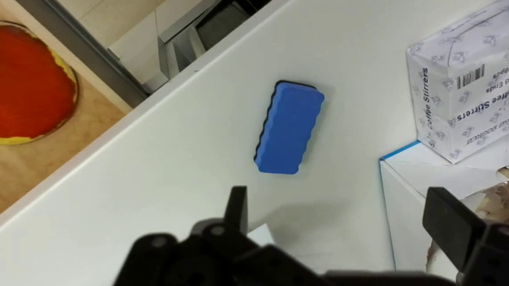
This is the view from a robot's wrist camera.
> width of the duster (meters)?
0.056 metres
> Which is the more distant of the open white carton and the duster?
the open white carton
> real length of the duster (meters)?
0.109 metres
